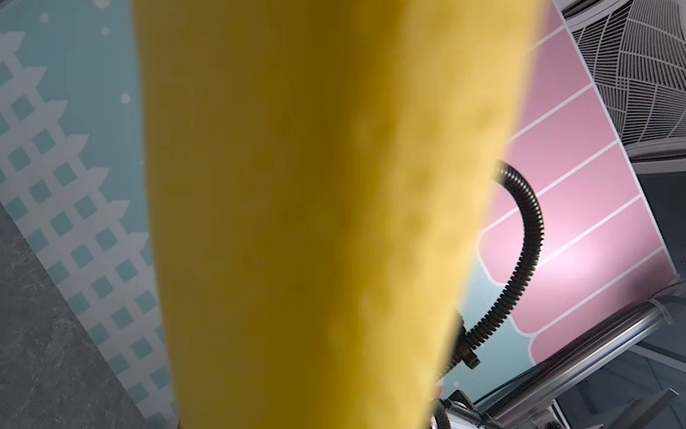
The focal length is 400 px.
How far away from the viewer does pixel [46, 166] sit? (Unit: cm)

roughly 59.2 centimetres

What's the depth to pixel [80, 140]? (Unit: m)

roughly 0.603 metres

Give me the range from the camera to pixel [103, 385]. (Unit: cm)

roughly 53.3 centimetres

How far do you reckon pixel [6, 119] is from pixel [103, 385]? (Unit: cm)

roughly 43.6 centimetres

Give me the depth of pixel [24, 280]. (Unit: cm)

roughly 49.1 centimetres

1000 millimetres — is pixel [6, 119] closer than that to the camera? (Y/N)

Y

